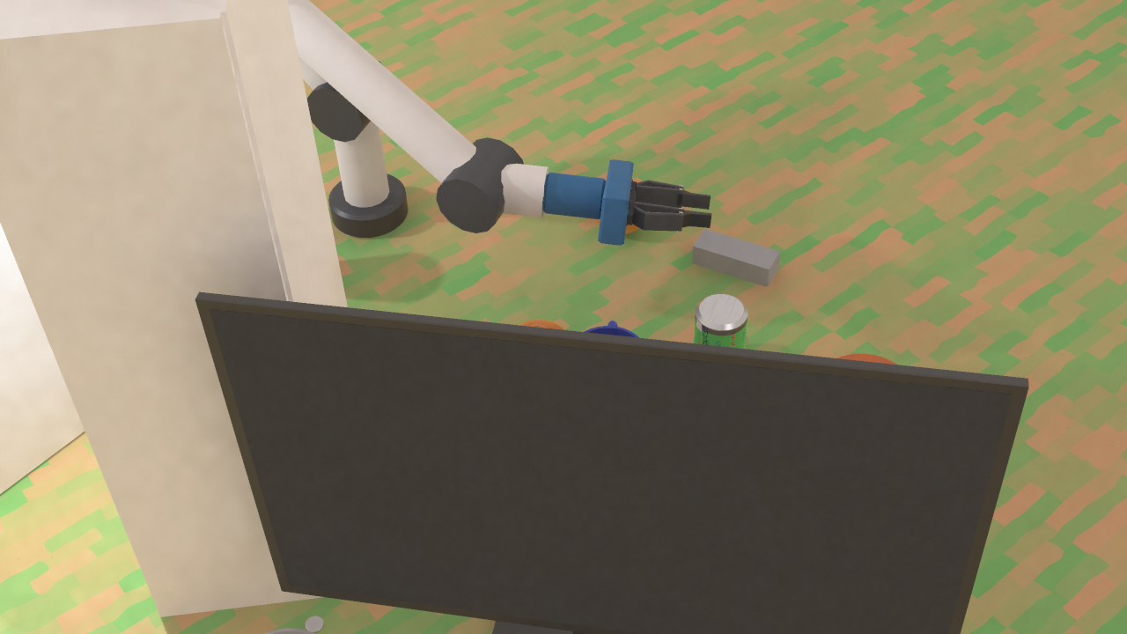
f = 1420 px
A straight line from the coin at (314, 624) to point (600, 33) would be 1.04 m long.
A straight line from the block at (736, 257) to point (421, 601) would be 0.62 m long.
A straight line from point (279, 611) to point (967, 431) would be 0.70 m long.
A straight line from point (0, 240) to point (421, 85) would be 0.76 m long.
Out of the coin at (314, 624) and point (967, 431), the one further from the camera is the coin at (314, 624).
